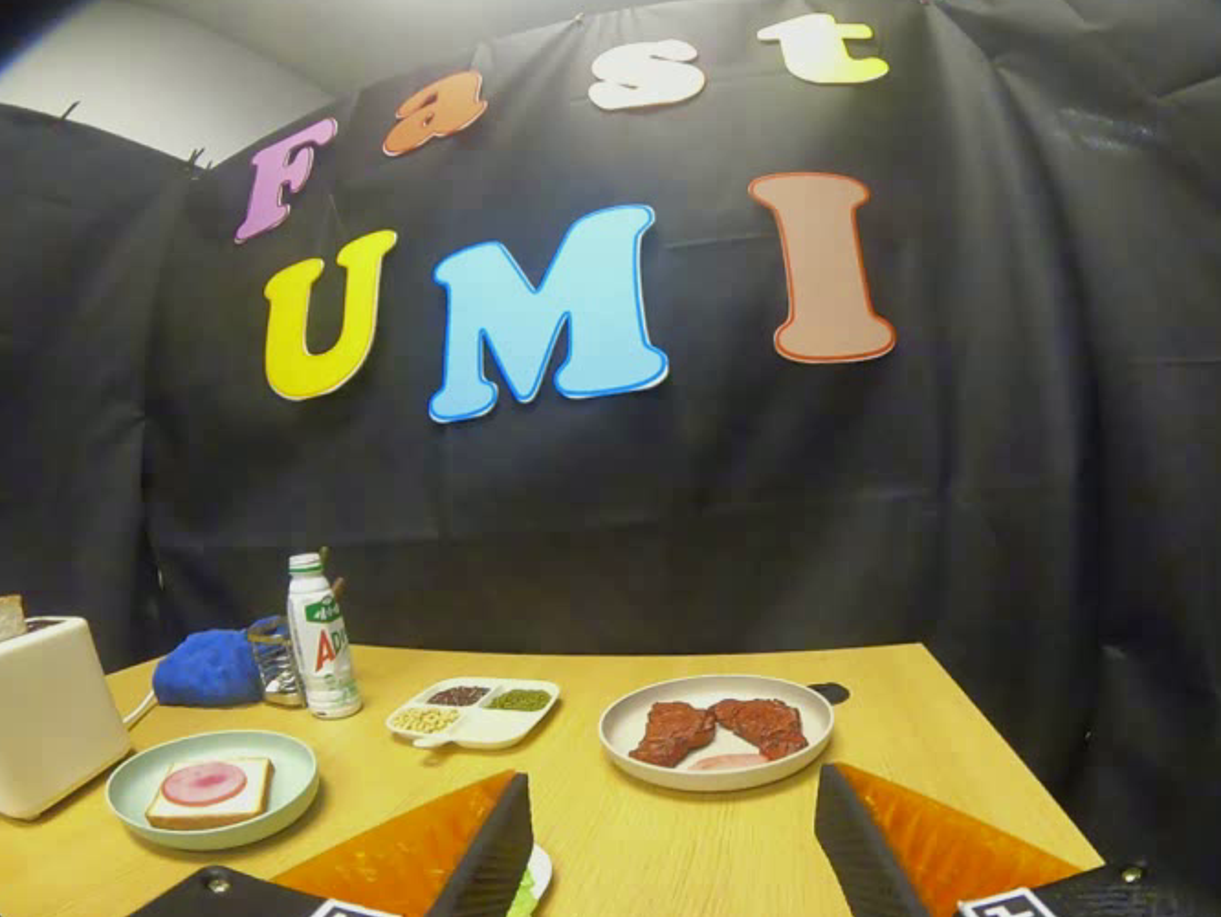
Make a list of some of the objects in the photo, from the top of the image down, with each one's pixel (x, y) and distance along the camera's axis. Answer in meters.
1. blue letter: [591, 287]; 0.707 m
2. yellow letter: [294, 373]; 0.833 m
3. white bottle: [323, 661]; 0.552 m
4. blue cloth: [217, 668]; 0.553 m
5. white plate: [622, 725]; 0.509 m
6. white plate: [477, 727]; 0.522 m
7. brown meat slice: [772, 727]; 0.466 m
8. brown meat slice: [673, 730]; 0.474 m
9. pink ham slice: [209, 782]; 0.323 m

